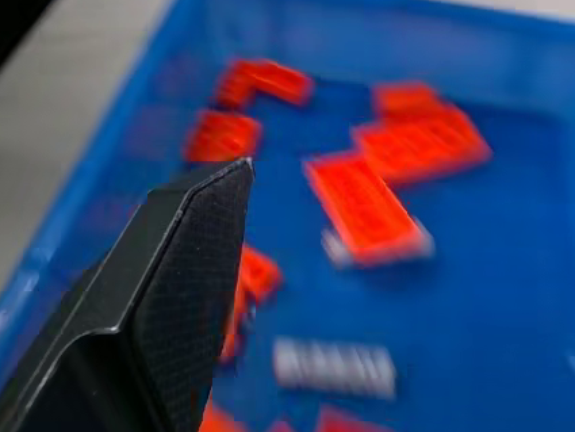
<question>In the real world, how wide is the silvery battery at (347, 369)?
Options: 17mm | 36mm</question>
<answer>17mm</answer>
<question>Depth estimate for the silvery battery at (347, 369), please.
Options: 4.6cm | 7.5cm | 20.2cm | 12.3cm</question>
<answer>20.2cm</answer>
